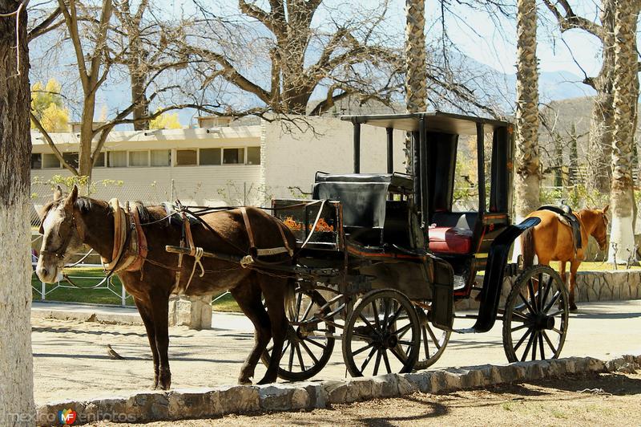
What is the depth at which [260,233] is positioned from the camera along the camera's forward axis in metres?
9.22

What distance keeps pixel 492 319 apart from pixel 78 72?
19.6 metres

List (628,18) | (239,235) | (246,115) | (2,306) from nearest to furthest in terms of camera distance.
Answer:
1. (2,306)
2. (239,235)
3. (628,18)
4. (246,115)

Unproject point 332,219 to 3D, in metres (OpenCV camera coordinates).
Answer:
(0.12, 0.06, 9.18)

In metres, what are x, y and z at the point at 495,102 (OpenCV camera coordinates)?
(4.48, -2.84, 22.66)

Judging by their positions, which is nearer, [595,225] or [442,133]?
[442,133]

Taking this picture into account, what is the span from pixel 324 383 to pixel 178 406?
154 centimetres

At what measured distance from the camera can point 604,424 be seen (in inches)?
295

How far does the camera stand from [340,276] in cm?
941

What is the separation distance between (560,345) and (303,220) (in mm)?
3516

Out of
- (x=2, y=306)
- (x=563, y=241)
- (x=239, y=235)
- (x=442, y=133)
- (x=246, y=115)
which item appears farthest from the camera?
(x=246, y=115)

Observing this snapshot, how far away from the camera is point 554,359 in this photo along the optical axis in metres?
9.84

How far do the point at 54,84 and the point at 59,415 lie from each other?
70.3m

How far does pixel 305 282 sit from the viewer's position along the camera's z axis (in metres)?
9.66

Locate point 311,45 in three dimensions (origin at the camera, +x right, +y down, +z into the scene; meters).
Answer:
(-0.28, -5.05, 26.62)

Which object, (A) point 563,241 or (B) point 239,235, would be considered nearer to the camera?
(B) point 239,235

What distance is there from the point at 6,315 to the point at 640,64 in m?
27.9

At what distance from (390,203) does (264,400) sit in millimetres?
3133

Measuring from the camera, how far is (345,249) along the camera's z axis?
9.22 meters

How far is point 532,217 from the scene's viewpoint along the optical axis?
11.2 metres

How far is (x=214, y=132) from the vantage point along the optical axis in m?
38.8

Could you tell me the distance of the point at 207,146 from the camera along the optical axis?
131 ft

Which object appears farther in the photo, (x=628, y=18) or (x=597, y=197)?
(x=597, y=197)
